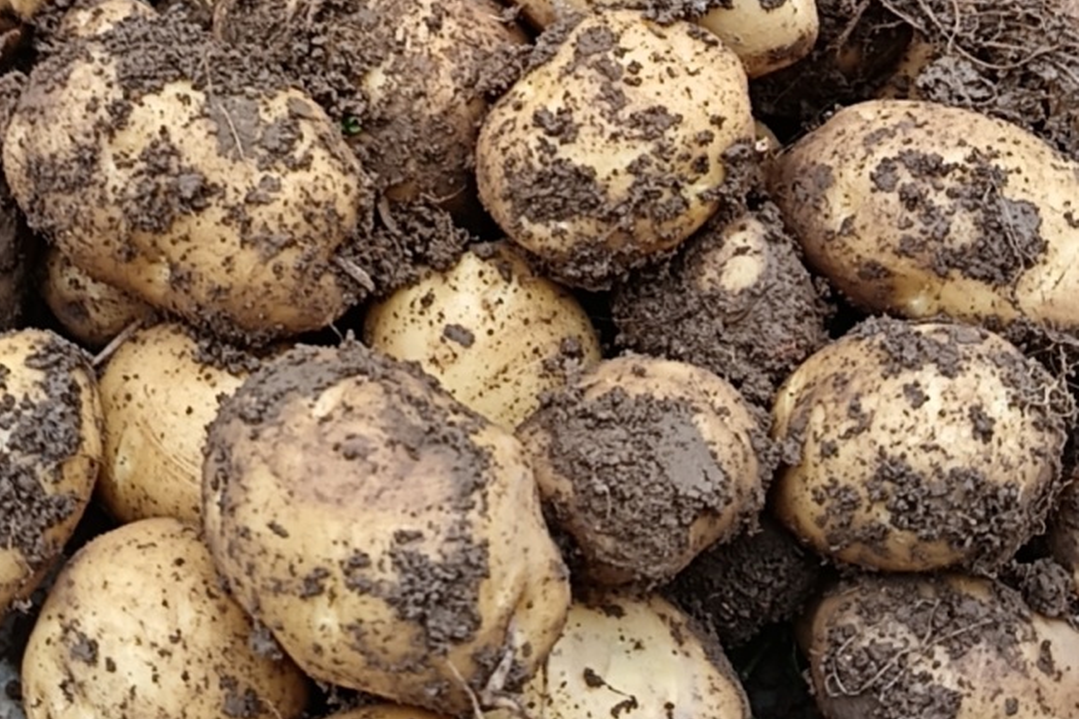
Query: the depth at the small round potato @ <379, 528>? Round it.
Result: approximately 47 cm
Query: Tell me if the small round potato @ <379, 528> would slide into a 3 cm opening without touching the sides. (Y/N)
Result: N
